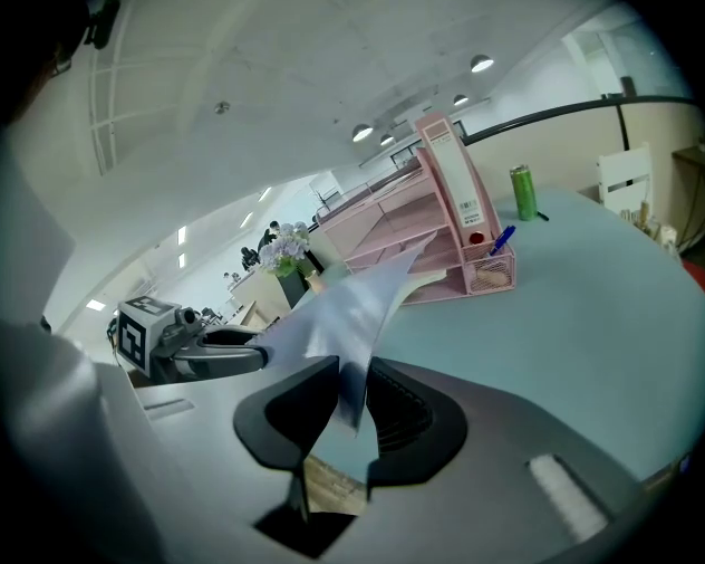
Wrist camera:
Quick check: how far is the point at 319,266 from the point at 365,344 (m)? 0.989 metres
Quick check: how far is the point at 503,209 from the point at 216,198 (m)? 3.291 metres
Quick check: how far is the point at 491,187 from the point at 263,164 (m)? 3.566 metres
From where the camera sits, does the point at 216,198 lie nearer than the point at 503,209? No
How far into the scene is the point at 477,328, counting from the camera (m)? 0.237 metres
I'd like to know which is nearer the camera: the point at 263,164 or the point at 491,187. The point at 491,187
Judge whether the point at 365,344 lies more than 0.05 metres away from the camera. Yes
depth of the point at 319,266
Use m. 1.065 metres
